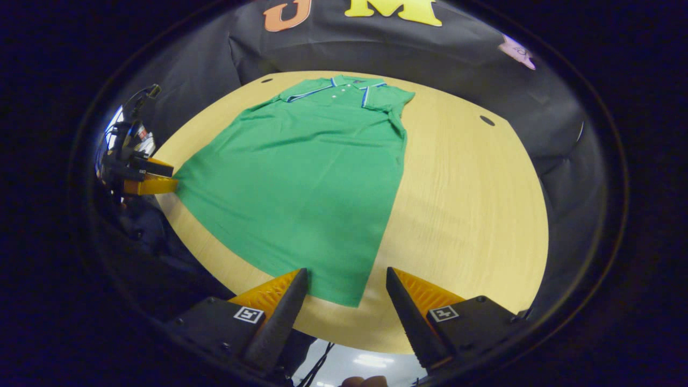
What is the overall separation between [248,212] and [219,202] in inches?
2.45

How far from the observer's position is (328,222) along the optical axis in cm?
18.5

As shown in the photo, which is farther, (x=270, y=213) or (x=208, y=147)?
(x=208, y=147)

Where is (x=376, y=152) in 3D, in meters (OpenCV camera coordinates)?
(0.047, -0.078, 0.244)

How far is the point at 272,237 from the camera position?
0.579 ft

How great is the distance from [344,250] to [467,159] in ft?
0.859

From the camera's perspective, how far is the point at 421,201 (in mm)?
197

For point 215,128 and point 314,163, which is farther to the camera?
point 215,128

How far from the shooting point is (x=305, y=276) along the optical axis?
138 millimetres

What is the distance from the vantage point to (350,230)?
180mm

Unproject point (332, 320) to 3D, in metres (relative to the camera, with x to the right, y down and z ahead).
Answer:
(-0.012, 0.134, 0.127)

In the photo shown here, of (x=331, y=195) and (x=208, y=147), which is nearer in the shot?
(x=331, y=195)

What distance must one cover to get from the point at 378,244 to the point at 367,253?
0.64 inches

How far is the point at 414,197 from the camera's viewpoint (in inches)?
7.88

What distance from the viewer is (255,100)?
1.289 feet

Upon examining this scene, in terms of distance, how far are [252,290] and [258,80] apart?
0.914 m

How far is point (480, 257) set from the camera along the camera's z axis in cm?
15.0
